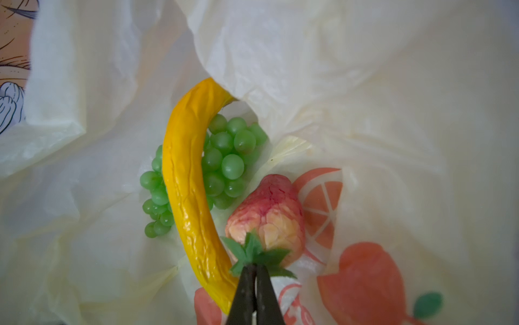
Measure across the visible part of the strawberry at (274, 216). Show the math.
Actual size ≈ 4.2 cm
Edges: (243, 200), (304, 232)
Apparent size = sqrt((304 - 243)^2 + (232 - 200)^2) = 69 px
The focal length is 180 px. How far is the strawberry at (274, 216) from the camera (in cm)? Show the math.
Distance from the camera = focal length * actual size / apparent size = 180 * 4.2 / 69 = 11.0 cm
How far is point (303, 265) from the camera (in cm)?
13.4
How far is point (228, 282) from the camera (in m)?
0.13
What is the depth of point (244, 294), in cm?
7.2
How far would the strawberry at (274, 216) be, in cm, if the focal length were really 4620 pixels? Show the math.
Distance from the camera = focal length * actual size / apparent size = 4620 * 4.2 / 69 = 281.2 cm
